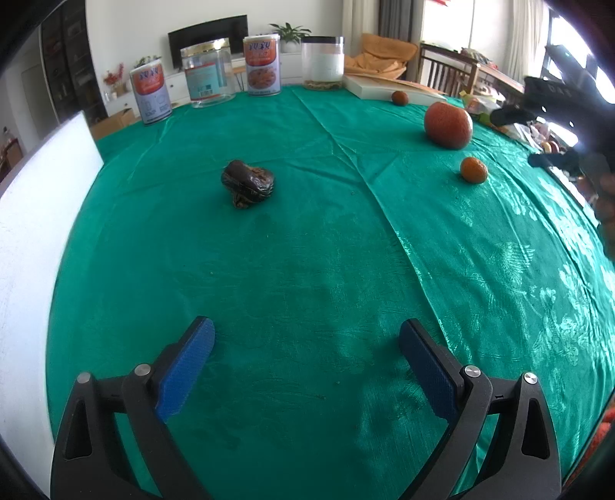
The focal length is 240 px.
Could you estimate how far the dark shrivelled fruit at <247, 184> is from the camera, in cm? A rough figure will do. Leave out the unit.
15

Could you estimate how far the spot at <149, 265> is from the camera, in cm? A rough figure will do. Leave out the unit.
14

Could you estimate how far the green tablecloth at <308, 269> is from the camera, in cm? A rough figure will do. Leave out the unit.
14

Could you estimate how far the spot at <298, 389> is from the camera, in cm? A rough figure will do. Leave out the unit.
10

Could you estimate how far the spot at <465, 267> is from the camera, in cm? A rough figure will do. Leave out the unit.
13

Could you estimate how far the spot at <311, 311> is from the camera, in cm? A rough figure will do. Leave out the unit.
12

